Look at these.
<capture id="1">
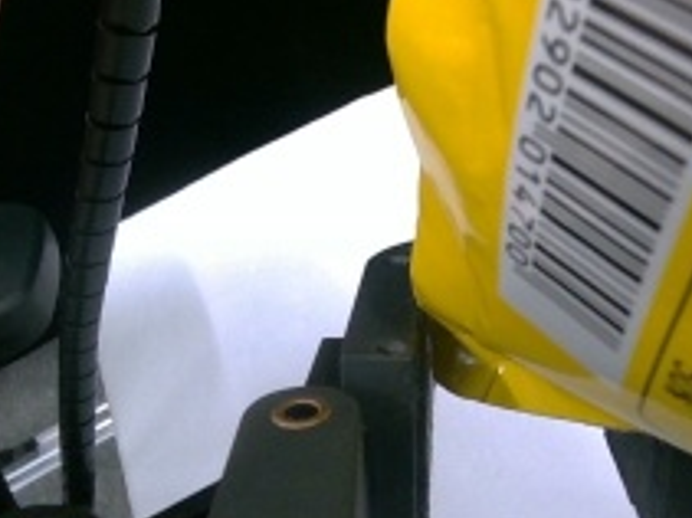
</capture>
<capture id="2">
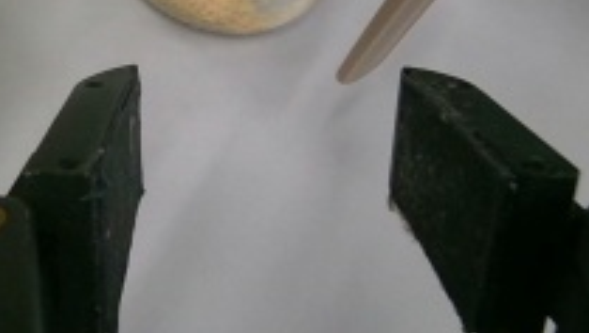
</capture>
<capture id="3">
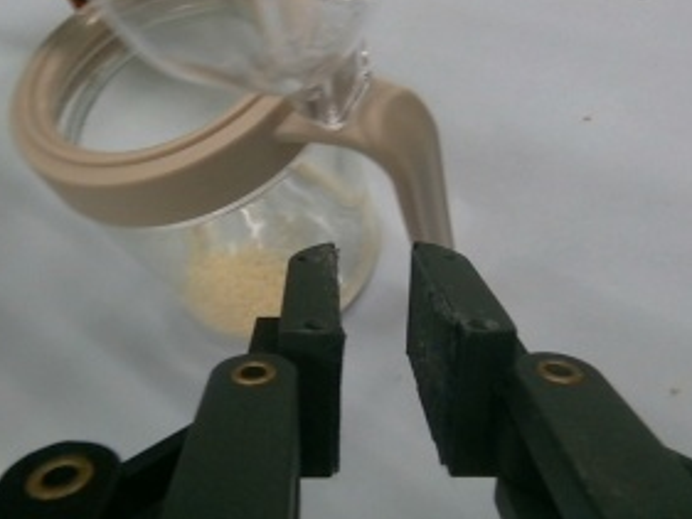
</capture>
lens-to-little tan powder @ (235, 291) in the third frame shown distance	0.20 metres.
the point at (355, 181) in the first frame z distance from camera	0.38 metres.
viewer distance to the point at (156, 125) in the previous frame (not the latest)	0.18 metres.
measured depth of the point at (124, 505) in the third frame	0.06 metres.
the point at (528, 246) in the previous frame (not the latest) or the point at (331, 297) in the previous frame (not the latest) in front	The point at (528, 246) in the previous frame (not the latest).
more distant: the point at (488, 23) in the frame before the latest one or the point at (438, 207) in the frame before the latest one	The point at (488, 23) in the frame before the latest one.
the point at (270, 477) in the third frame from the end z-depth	0.07 metres.
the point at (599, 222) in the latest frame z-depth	0.18 metres.
